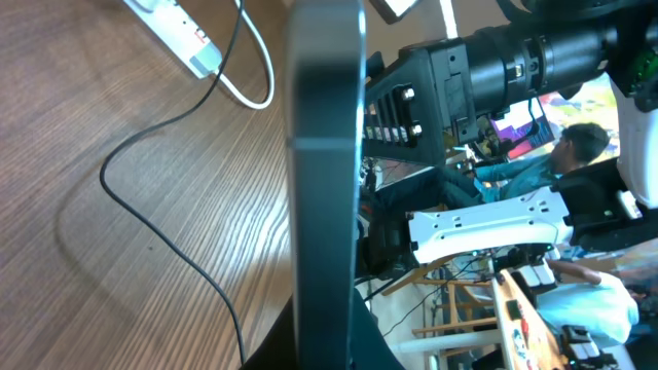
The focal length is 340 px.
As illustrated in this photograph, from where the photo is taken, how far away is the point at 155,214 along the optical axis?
1.201 feet

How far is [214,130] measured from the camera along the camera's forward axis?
0.477 meters

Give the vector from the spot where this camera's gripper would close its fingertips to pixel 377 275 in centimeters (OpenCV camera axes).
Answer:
(7.4, 10.2, 41.0)

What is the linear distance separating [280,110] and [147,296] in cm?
39.6

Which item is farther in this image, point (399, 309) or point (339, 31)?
point (399, 309)

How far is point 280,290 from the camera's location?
47.2 centimetres

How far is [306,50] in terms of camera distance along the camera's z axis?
0.042m

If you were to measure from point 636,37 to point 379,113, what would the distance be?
6.62 inches

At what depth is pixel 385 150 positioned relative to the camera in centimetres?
20.4

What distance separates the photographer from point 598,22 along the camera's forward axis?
0.208 meters

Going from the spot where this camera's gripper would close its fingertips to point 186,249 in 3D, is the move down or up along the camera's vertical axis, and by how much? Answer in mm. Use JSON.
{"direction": "down", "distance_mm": 39}

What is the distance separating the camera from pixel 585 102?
2.226 metres

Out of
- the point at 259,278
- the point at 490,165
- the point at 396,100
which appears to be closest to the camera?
the point at 396,100

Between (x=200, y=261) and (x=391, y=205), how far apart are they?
156.8cm

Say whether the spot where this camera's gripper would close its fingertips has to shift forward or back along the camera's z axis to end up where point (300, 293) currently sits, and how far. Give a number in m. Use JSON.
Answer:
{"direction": "back", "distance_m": 0.043}

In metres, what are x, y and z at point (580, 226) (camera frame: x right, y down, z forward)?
(0.295, 0.048, 0.389)

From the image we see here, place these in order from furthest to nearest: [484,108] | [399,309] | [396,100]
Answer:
1. [399,309]
2. [484,108]
3. [396,100]

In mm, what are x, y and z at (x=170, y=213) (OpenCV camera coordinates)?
(-183, 31, 381)

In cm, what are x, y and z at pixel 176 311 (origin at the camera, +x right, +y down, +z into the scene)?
(-16.1, 13.2, 34.8)

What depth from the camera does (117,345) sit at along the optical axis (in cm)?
29.6

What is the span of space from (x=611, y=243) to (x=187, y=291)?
1.589 feet

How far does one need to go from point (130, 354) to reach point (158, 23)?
0.404 metres

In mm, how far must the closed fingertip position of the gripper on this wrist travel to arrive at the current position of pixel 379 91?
130

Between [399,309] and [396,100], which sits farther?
[399,309]

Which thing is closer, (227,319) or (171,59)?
(227,319)

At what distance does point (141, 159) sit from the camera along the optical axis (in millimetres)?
375

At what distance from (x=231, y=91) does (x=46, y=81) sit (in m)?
0.244
